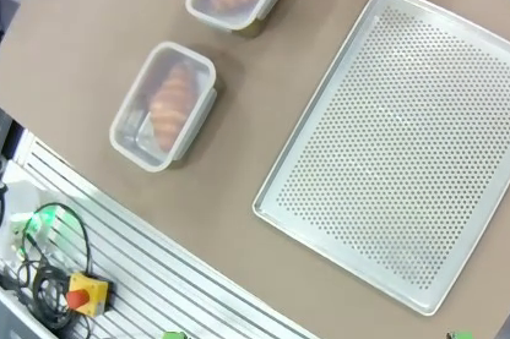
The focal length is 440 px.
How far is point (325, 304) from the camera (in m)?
0.638
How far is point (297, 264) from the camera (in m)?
0.649
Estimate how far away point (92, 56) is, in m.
0.743
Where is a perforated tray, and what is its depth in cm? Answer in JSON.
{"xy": [390, 178], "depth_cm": 62.1}
